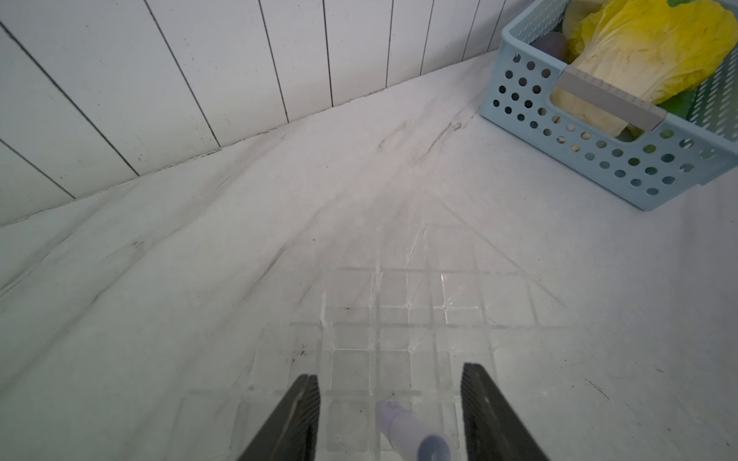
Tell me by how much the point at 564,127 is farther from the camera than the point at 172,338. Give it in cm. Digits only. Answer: 7.0
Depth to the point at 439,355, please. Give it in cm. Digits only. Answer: 18.8
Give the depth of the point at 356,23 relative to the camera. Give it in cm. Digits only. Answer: 27.5
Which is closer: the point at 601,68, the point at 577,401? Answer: point at 577,401
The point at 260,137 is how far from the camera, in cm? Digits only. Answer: 27.5
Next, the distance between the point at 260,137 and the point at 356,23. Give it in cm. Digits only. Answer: 14.2
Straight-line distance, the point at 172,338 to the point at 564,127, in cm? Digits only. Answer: 35.2
